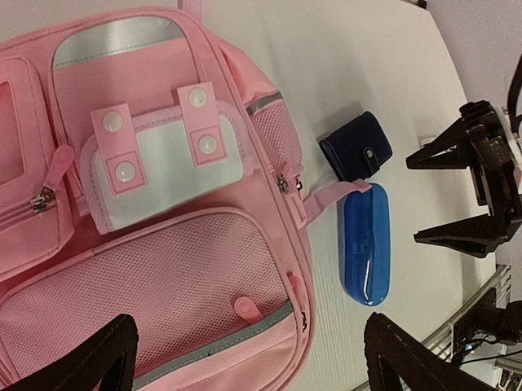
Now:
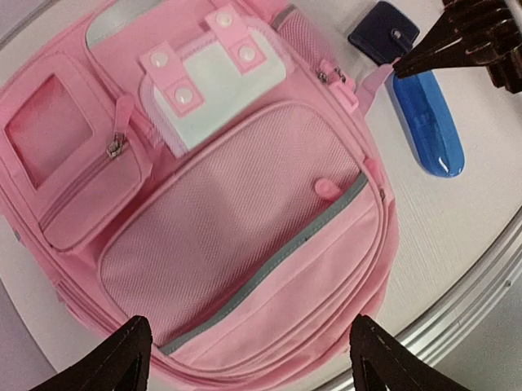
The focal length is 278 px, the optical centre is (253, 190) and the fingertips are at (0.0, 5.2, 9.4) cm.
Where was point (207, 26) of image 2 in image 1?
[177, 100]
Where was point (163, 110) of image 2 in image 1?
[99, 181]
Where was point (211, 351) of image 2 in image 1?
out of view
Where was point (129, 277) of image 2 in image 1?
[24, 329]
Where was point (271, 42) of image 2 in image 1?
[238, 139]
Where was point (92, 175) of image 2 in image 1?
[11, 220]
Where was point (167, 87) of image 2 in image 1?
[110, 157]
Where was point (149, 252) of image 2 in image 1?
[49, 314]
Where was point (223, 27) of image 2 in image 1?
[194, 107]
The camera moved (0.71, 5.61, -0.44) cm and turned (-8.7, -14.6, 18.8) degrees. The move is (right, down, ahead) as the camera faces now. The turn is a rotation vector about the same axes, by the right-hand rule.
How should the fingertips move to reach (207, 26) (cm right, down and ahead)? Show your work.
Same point in image 1: (177, 100)
Lens distortion: too large to triangulate
Depth ~ 18.5 cm
Right of the camera ~ -3.5 cm
Down from the camera ~ -12.5 cm
From the fingertips = (right, down, depth) - fingertips = (-3.5, -12.5, 18.5) - (0.0, 5.2, 9.4) = (-3.5, -17.7, 9.1) cm
Between the fingers? no
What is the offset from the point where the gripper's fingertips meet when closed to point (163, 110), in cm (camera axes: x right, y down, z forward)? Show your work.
Same point in image 1: (99, 181)
Lens distortion: too large to triangulate
Depth ~ 18.2 cm
Right of the camera ~ -6.3 cm
Down from the camera ~ -5.6 cm
From the fingertips = (right, down, depth) - fingertips = (-6.3, -5.6, 18.2) - (0.0, 5.2, 9.4) = (-6.3, -10.8, 8.8) cm
Between the fingers? no
